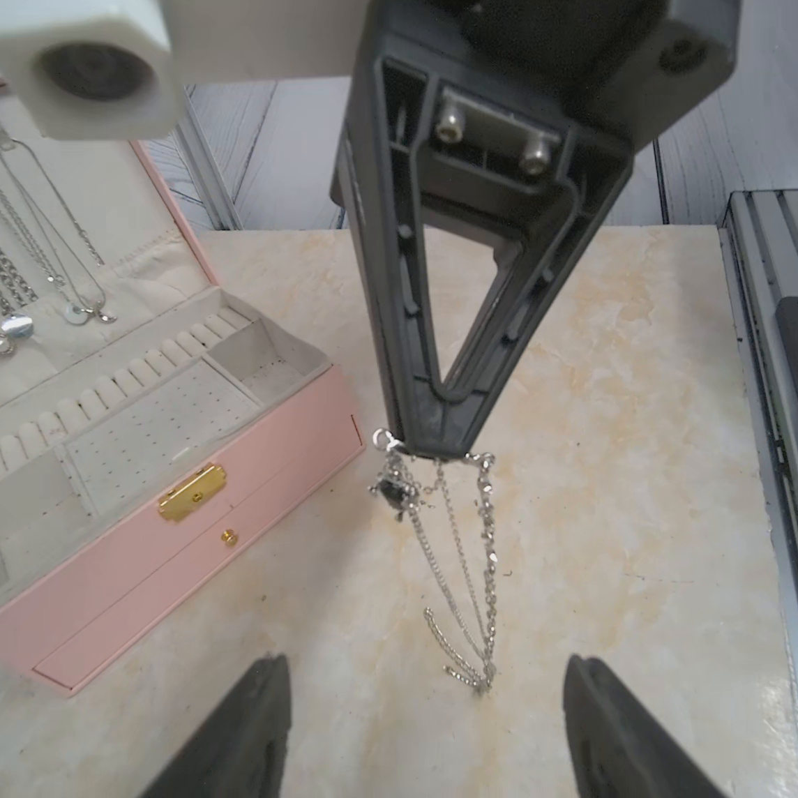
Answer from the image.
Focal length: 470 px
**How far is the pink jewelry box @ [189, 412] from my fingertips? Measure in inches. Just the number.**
9.8

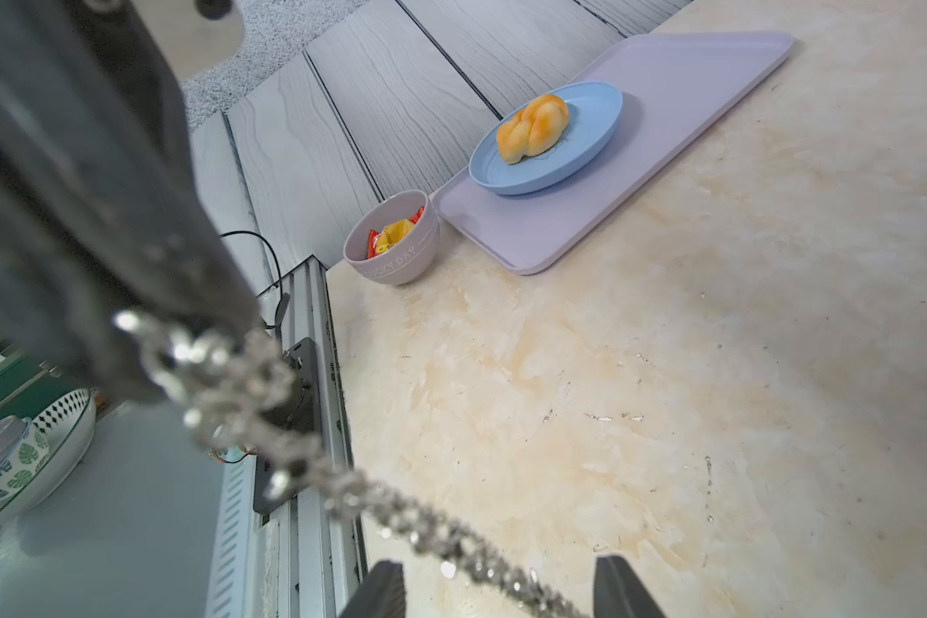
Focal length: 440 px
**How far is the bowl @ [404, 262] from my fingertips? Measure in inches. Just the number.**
15.8

